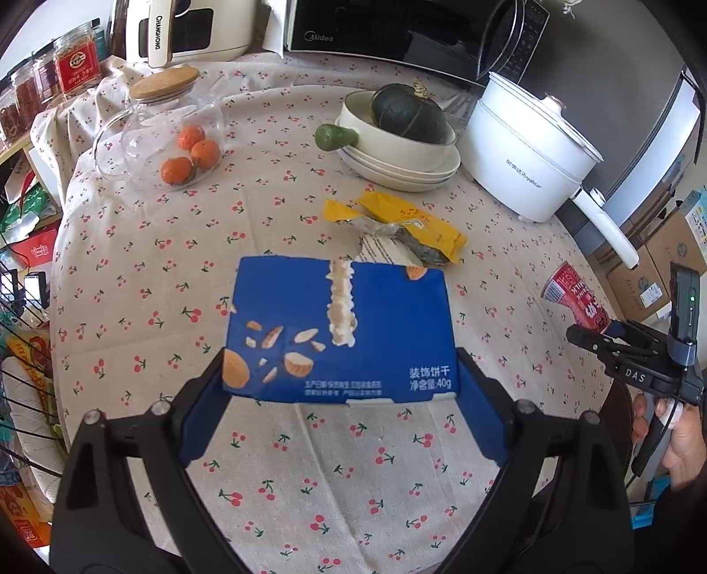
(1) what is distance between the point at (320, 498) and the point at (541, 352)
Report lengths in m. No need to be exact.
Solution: That's roughly 0.27 metres.
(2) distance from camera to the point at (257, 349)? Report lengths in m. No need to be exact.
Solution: Maybe 0.09 metres.
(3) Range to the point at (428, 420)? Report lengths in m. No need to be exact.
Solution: 0.19 metres from the camera.
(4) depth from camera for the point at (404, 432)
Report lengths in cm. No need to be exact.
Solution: Roughly 19 centimetres.
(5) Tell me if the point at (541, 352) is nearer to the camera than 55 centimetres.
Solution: Yes
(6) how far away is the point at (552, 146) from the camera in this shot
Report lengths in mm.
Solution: 249 millimetres from the camera.
